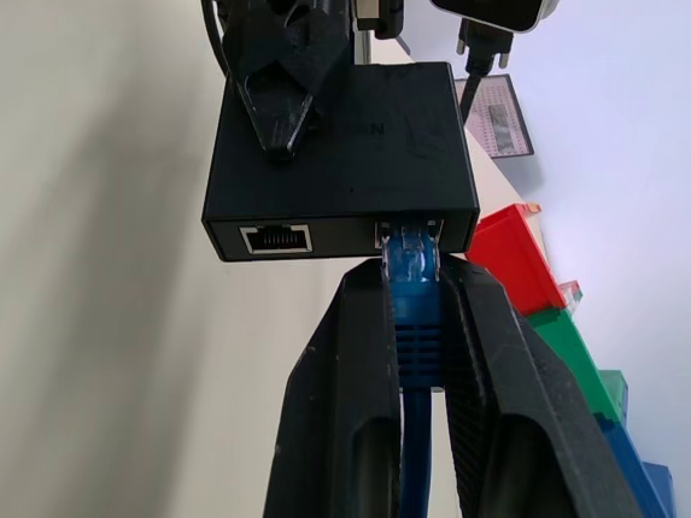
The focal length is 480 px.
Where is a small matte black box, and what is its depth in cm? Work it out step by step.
Position in the image: (385, 159)
Edge pixels: (211, 167), (468, 156)
Apparent size = √((468 - 211)² + (167 - 156)²) = 257 px
True size ≈ 5.4 cm
Distance = focal length · true size / apparent size = 480 · 5.4 / 257 = 10.1 cm
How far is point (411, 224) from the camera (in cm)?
9.6
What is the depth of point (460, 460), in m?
0.069
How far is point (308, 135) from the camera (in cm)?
10.3
